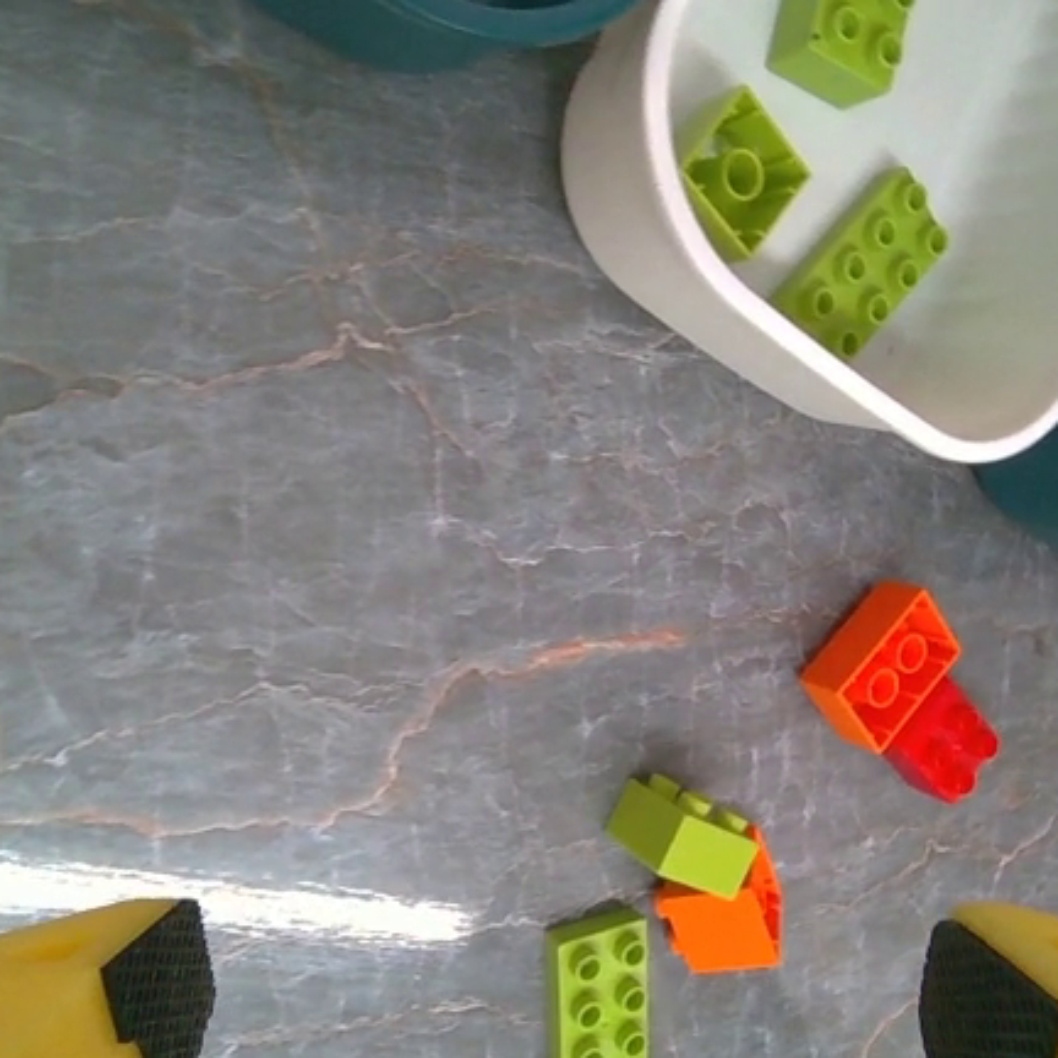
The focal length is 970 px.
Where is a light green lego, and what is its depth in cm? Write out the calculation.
Location: (596, 966)
Edge pixels: (548, 1016), (649, 1013)
Apparent span = √((649 - 548)² + (1016 - 1013)²) = 101 px
Real span ≈ 3.2 cm
Distance = focal length · real span / apparent span = 970 · 3.2 / 101 = 30.7 cm
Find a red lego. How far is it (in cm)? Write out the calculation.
Location: (939, 753)
Edge pixels: (916, 786), (977, 710)
Apparent span = √((977 - 916)² + (786 - 710)²) = 97 px
Real span ≈ 3.5 cm
Distance = focal length · real span / apparent span = 970 · 3.5 / 97 = 35.0 cm
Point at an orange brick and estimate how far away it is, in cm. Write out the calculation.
Location: (877, 667)
Edge pixels: (833, 723), (931, 601)
Apparent span = √((931 - 833)² + (723 - 601)²) = 156 px
Real span ≈ 5.2 cm
Distance = focal length · real span / apparent span = 970 · 5.2 / 156 = 32.3 cm
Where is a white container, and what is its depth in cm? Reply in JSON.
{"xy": [1042, 121], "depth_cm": 31.4}
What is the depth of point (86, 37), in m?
0.20
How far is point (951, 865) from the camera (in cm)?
38.1
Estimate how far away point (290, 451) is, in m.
0.24
